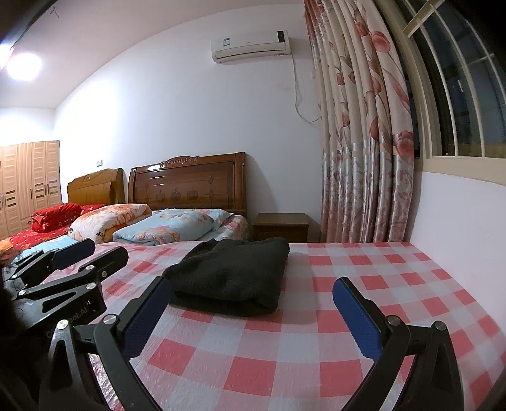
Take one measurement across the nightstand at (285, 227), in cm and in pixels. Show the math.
Actual size ~ 46.1 cm
Edges: (253, 227), (307, 228)
Apparent size = sqrt((307 - 253)**2 + (228 - 227)**2) = 54 px
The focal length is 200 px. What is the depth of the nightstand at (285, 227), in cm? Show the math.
Depth = focal length * actual size / apparent size = 200 * 46.1 / 54 = 170.7 cm
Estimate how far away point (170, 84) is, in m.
1.786
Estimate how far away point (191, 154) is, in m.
1.976
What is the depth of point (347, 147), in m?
0.956
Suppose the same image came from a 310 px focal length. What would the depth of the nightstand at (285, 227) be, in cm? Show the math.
Depth = focal length * actual size / apparent size = 310 * 46.1 / 54 = 264.6 cm
